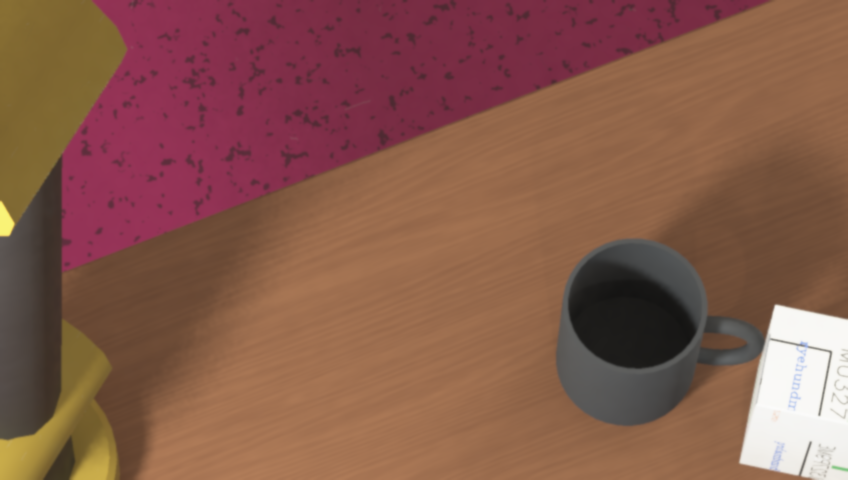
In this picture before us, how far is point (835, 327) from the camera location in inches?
83.64

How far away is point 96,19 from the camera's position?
5.275 feet

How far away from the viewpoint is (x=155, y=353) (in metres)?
2.226

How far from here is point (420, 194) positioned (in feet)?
7.433

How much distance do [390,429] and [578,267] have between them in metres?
0.156

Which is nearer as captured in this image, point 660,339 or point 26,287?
point 26,287

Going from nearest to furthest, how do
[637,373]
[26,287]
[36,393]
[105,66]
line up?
1. [105,66]
2. [26,287]
3. [36,393]
4. [637,373]

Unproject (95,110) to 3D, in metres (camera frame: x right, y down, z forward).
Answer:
(-0.278, -0.110, 3.173)

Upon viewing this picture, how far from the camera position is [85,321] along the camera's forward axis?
2233 millimetres

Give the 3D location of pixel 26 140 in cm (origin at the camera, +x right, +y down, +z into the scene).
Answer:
(-16.9, -4.2, 159.0)

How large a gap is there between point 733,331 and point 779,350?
0.041m

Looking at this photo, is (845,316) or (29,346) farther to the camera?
(845,316)

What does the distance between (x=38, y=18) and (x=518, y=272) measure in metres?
0.700

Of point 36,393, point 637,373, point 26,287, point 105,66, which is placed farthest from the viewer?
point 637,373

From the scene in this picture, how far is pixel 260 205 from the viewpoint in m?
2.262

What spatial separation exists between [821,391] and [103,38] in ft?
2.097

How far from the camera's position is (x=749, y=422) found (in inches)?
85.36

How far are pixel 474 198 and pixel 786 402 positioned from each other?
0.857 feet

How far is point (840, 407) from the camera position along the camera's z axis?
2107 millimetres

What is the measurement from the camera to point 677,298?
220.3 cm

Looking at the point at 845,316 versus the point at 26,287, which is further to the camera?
the point at 845,316

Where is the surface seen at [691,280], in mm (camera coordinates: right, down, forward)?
(154, 23, 2158)

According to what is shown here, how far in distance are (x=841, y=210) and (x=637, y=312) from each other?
0.466 ft
